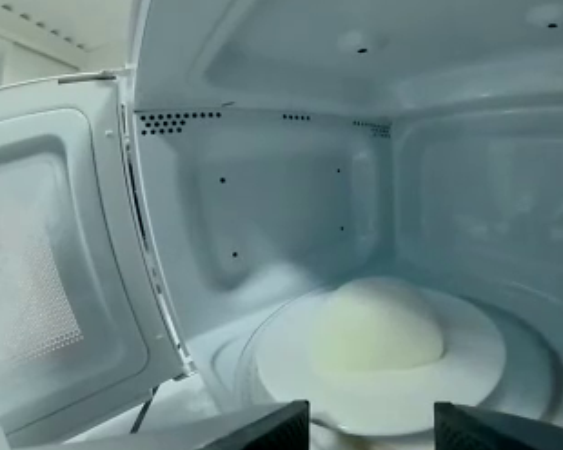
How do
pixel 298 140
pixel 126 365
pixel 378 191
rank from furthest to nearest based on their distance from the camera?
pixel 378 191 → pixel 298 140 → pixel 126 365

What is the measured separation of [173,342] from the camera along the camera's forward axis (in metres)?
0.21

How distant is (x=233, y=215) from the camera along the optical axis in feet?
0.78

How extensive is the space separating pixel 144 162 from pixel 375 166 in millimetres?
226

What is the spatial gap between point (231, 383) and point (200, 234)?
0.373 feet

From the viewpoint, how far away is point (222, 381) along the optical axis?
0.534 ft

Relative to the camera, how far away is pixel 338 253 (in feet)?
0.96

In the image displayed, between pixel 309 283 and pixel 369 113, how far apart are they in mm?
184

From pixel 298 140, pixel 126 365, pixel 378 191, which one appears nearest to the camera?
pixel 126 365

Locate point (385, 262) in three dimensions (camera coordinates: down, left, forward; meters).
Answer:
(0.042, -0.121, 0.304)

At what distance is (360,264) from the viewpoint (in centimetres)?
30.1

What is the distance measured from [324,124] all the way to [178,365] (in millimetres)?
252

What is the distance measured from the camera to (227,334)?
214 millimetres

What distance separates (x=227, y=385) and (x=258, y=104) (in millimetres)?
202

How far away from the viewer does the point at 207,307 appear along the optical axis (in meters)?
0.22

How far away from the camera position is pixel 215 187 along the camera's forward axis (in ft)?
0.74

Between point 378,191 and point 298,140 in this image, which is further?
point 378,191

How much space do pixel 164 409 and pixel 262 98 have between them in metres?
0.26

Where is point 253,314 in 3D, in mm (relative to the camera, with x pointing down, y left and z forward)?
(76, 27, 235)

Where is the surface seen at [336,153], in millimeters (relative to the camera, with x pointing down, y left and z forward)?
(-75, -55, 283)

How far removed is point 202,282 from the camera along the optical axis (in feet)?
0.74

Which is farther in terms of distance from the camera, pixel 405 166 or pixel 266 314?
pixel 405 166
